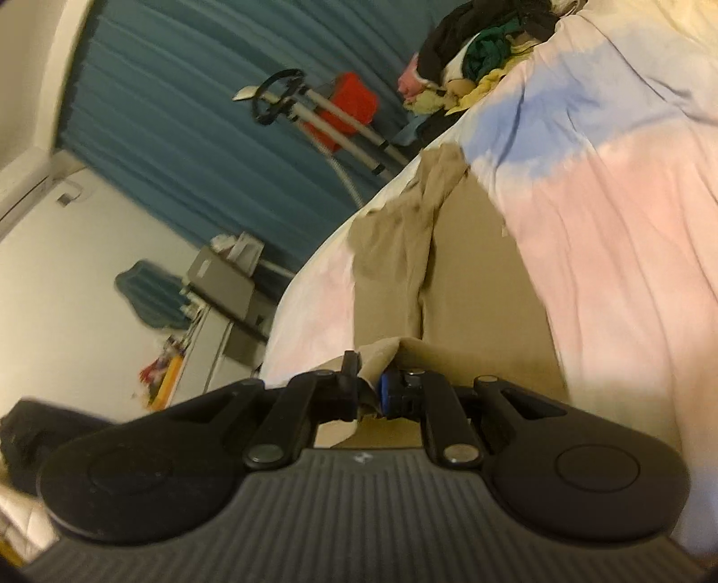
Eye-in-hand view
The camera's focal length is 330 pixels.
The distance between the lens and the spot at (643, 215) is 0.22 m.
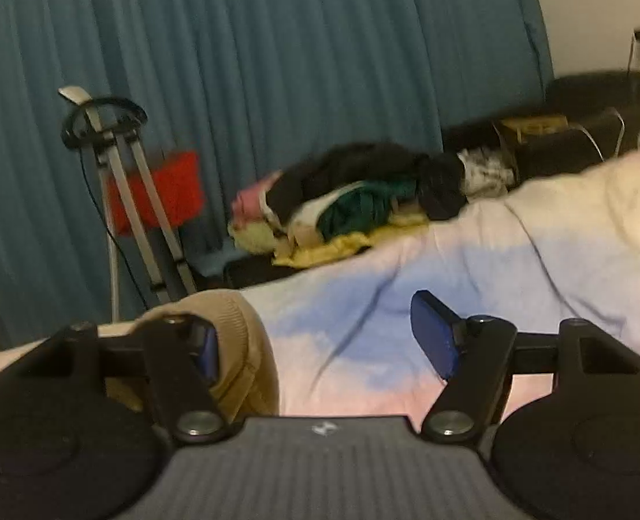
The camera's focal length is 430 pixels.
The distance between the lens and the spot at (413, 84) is 1.56 m.
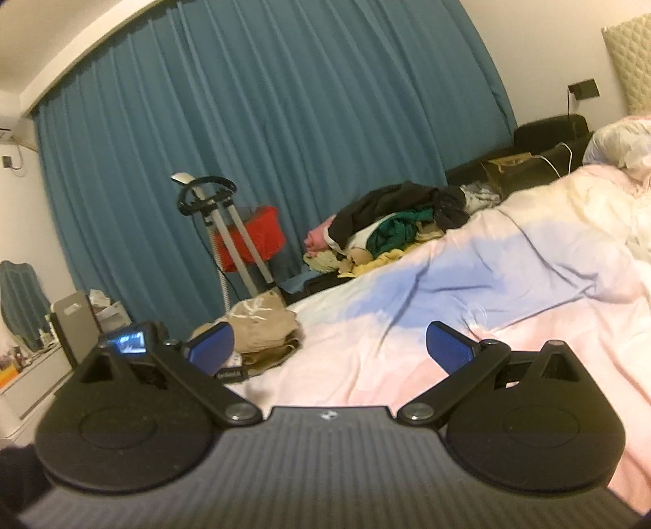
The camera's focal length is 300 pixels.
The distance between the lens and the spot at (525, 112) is 1.44 m.
